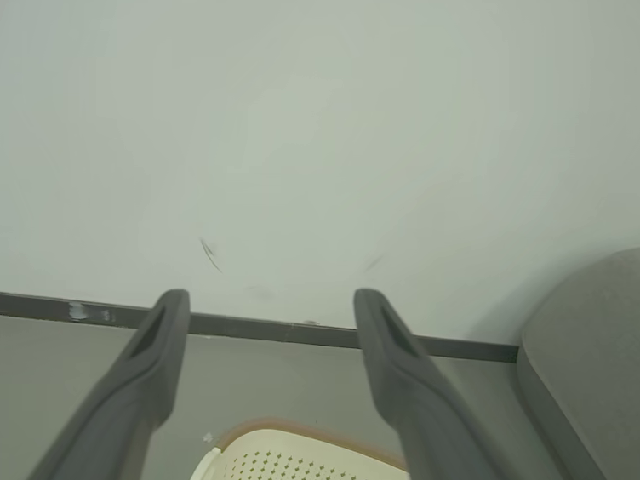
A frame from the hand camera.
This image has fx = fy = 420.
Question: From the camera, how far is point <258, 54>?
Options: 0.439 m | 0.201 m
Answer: 0.439 m

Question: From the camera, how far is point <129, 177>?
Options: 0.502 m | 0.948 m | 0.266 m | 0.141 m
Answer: 0.502 m

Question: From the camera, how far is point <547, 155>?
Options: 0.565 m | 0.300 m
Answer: 0.565 m

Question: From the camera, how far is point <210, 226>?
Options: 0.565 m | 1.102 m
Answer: 0.565 m

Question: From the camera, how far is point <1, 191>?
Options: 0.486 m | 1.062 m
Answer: 0.486 m

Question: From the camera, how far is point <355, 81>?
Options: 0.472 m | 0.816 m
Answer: 0.472 m

